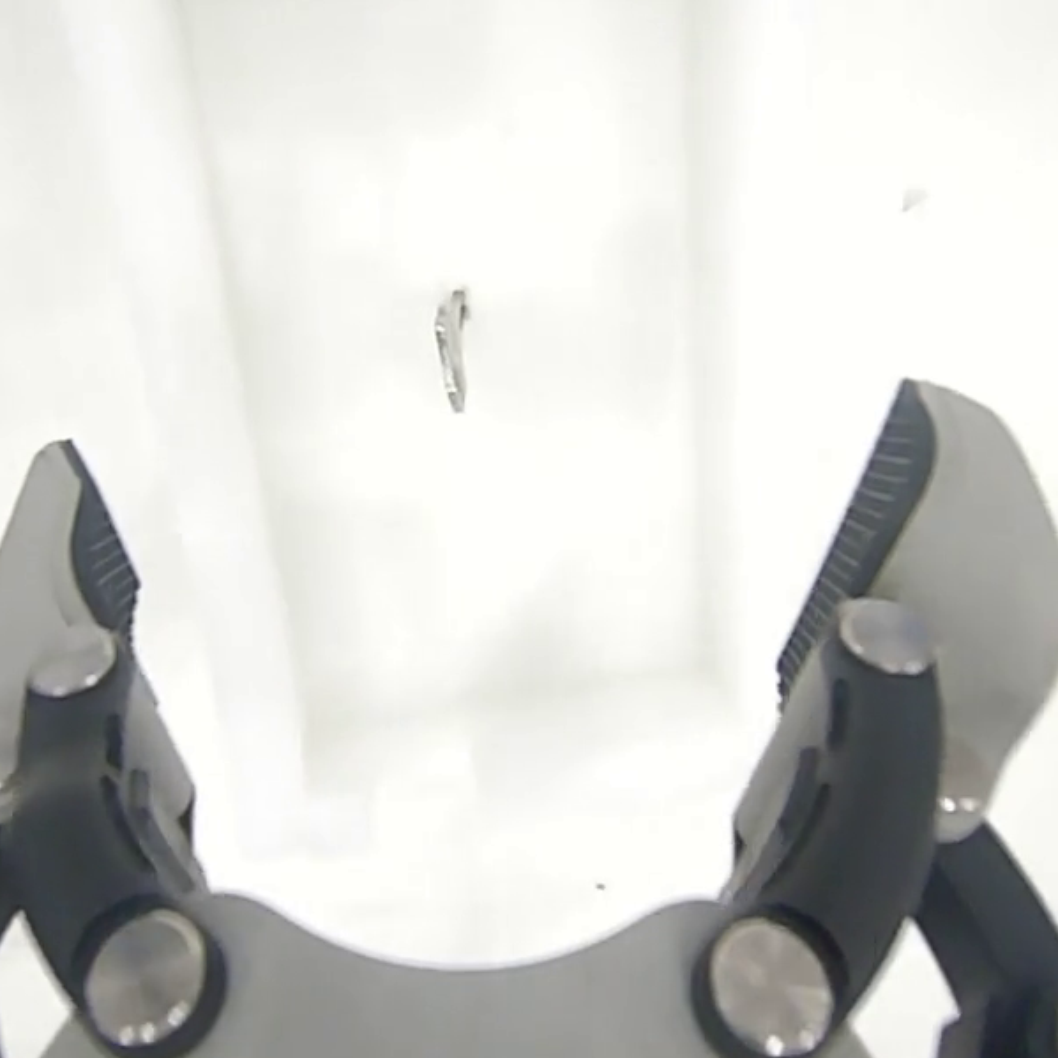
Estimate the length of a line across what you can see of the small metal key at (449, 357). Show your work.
True span ≈ 2.9 cm
Opposite edges: (448, 399), (453, 288)
Span in pixels = √((453 - 448)² + (399 - 288)²) = 111 px
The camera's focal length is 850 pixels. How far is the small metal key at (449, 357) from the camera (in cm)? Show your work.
Depth = focal length × true span / span in pixels = 850 × 2.9 / 111 = 22.2 cm
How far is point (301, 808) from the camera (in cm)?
24.1
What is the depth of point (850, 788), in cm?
7.1
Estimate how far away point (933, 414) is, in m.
0.100
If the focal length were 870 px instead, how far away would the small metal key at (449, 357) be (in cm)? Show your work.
Depth = focal length × true span / span in pixels = 870 × 2.9 / 111 = 22.7 cm
